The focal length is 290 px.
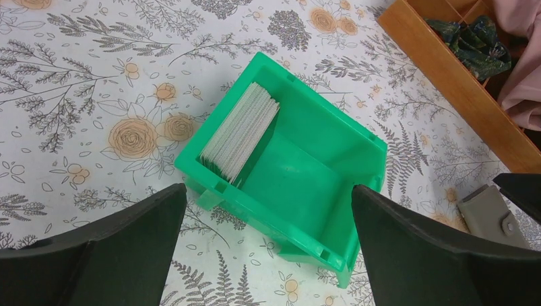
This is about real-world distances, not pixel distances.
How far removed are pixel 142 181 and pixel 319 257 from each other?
0.527 ft

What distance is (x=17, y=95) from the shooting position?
0.778 feet

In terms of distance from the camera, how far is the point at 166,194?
4.96 inches

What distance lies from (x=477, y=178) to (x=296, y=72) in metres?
0.303

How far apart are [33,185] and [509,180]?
0.436 meters

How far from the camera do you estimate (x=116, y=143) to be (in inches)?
9.95

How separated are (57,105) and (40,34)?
0.070 metres

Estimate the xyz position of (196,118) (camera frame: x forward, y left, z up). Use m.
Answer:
(0.286, 0.073, 0.034)

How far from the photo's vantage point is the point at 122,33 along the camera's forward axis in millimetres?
285

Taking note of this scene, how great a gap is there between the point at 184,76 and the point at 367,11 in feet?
0.992

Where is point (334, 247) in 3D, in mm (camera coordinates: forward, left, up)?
(263, -58, -86)

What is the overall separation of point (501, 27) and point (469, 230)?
1.056 feet

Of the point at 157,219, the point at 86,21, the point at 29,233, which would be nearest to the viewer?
the point at 157,219

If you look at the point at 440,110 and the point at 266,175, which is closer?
the point at 266,175

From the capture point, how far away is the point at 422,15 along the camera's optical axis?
449 millimetres

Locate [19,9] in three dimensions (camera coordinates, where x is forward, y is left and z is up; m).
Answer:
(0.258, 0.222, 0.128)

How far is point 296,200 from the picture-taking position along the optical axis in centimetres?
29.4

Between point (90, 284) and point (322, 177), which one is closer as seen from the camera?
point (90, 284)

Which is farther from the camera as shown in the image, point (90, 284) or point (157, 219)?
point (157, 219)

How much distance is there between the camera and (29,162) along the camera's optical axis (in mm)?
226

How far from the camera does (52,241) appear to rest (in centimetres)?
7.9

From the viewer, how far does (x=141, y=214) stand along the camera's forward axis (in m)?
0.102

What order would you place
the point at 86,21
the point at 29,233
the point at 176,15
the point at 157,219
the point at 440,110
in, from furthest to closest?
1. the point at 440,110
2. the point at 176,15
3. the point at 86,21
4. the point at 29,233
5. the point at 157,219
